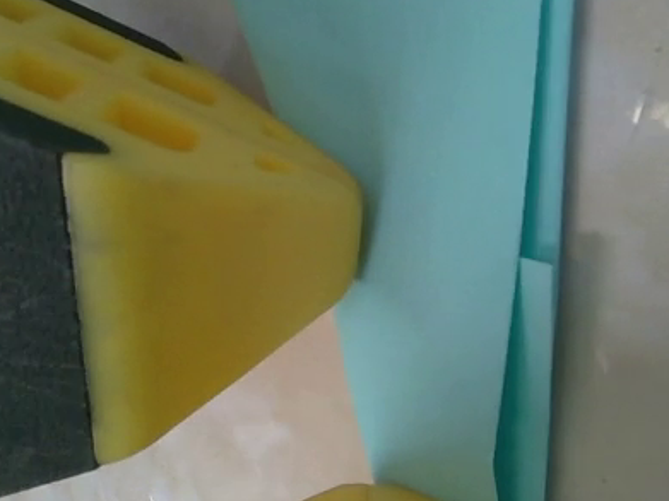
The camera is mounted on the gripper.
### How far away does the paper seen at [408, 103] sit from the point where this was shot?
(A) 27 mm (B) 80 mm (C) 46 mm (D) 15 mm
(B) 80 mm

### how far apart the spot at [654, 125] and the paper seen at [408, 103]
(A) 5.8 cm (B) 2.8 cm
(B) 2.8 cm

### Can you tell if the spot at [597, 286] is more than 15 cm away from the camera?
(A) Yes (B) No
(B) No

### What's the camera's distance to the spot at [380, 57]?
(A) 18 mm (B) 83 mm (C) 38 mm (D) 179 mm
(B) 83 mm

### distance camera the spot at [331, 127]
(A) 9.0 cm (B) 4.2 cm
(A) 9.0 cm

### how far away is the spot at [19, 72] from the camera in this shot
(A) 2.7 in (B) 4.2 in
(A) 2.7 in

